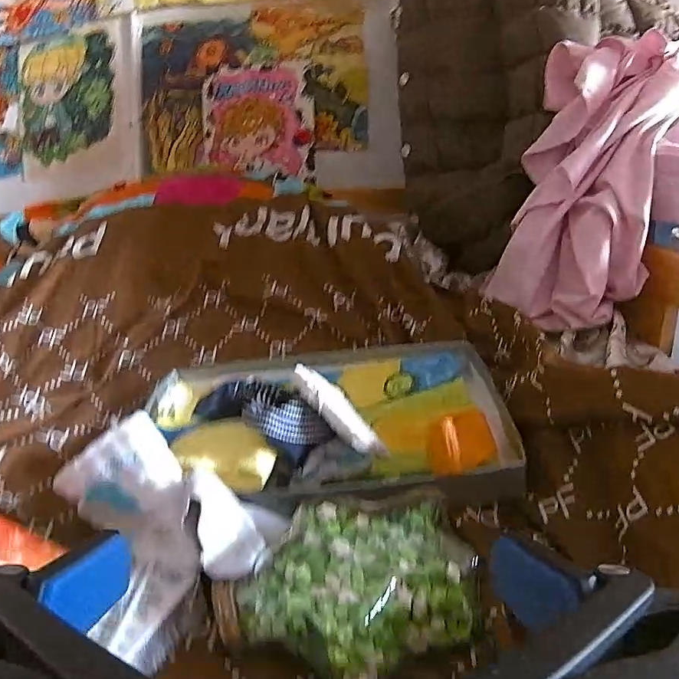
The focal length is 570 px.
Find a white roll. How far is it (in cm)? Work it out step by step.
Position in the image: (335, 403)
Edge pixels: (295, 365), (377, 452)
Span in pixels = √((377 − 295)² + (452 − 365)²) = 120 px
Real span ≈ 9.6 cm
Distance = focal length × real span ÷ span in pixels = 570 × 9.6 ÷ 120 = 45.6 cm
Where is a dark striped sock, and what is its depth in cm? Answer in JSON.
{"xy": [289, 414], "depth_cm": 42.8}
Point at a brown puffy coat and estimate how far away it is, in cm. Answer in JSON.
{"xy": [488, 96], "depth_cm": 77.9}
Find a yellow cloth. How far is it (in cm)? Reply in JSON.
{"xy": [227, 453], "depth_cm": 42.3}
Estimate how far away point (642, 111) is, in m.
0.52
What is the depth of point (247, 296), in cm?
75.6
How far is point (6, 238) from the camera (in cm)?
104.3
